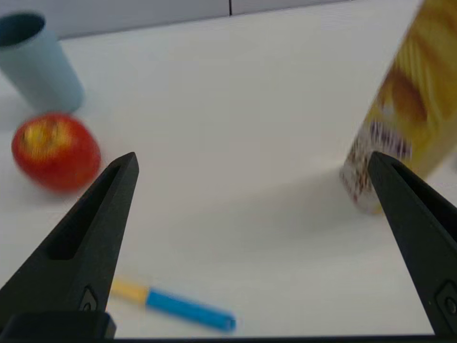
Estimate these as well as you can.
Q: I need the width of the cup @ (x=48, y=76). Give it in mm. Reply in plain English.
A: From the image, the width of the cup @ (x=48, y=76) is estimated at 68 mm.
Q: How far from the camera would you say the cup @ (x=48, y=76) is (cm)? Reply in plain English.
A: The estimated depth of the cup @ (x=48, y=76) from the camera is 35 cm.
